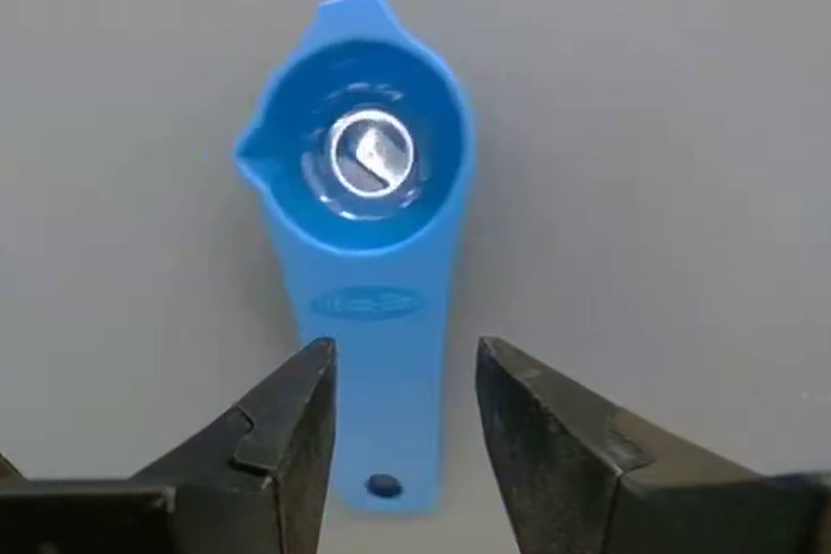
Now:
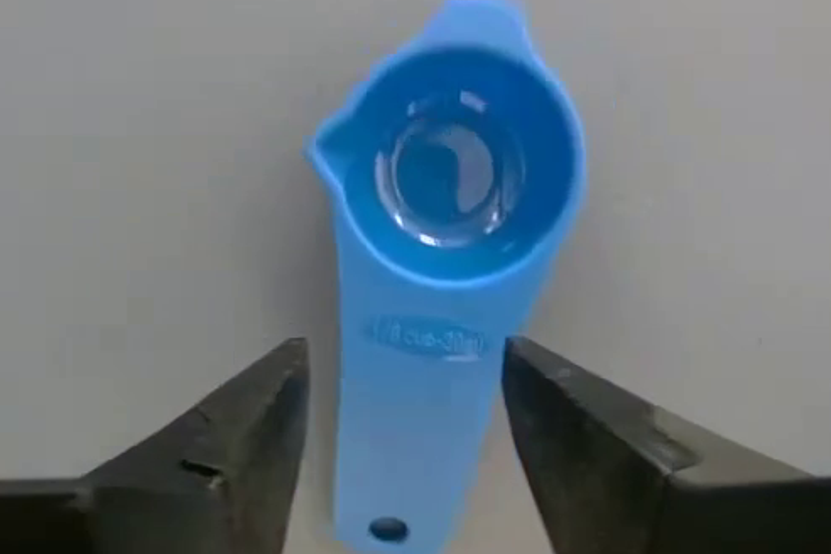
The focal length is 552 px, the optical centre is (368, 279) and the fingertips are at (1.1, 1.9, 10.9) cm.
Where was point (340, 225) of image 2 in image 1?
[272, 220]
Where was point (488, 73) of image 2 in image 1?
[377, 60]
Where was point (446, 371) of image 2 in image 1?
[390, 330]
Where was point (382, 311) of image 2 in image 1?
[323, 288]
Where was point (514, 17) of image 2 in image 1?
[382, 7]
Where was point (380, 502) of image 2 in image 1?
[371, 460]
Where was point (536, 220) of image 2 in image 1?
[440, 184]
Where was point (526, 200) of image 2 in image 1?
[435, 168]
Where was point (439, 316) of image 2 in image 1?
[373, 283]
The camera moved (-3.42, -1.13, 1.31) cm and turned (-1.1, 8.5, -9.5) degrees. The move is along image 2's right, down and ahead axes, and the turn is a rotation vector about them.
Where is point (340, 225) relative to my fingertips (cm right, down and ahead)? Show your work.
In image 1: (272, 220)
Lens distortion: small
Without the rotation = (272, 220) rotated by (1.1, -8.5, 9.5) degrees = (197, 184)
Disparity in x = 197 − 340 = -143 px
Pixels from centre = 197 − 368 = -171 px
Depth = (focal length × move right − pixels from centre × move ahead) / disparity = (552 × (-3.42) − (-171) × 1.31) / (-143) = (-1887.84 − (-224.01)) / (-143) = -1663.83 / (-143) = 11.6 cm
Right of the camera = (x − centre x) × depth / focal length = (340 − 368) × 11.6 / 552 = -0.6 cm
Down from the camera = (y − centre y) × depth / focal length = (225 − 279) × 11.6 / 552 = -1.1 cm
From the fingertips = (right, down, depth) − fingertips = (-0.6, -1.1, 11.6) − (1.1, 1.9, 10.9) = (-1.7, -3.0, 0.7) cm
Would the fingertips close on that exact spot? no
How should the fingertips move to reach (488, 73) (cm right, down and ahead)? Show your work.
In image 1: (377, 60)
Lens distortion: small
Without the rotation = (377, 60) rotated by (1.1, -8.5, 9.5) degrees = (332, 45)
Disparity in x = 332 − 488 = -156 px
Pixels from centre = 332 − 368 = -36 px
Depth = (focal length × move right − pixels from centre × move ahead) / disparity = (552 × (-3.42) − (-36) × 1.31) / (-156) = (-1887.84 − (-47.16)) / (-156) = -1840.68 / (-156) = 11.8 cm
Right of the camera = (x − centre x) × depth / focal length = (488 − 368) × 11.8 / 552 = 2.6 cm
Down from the camera = (y − centre y) × depth / focal length = (73 − 279) × 11.8 / 552 = -4.4 cm
From the fingertips = (right, down, depth) − fingertips = (2.6, -4.4, 11.8) − (1.1, 1.9, 10.9) = (1.5, -6.3, 0.9) cm
Would the fingertips close on that exact spot? no
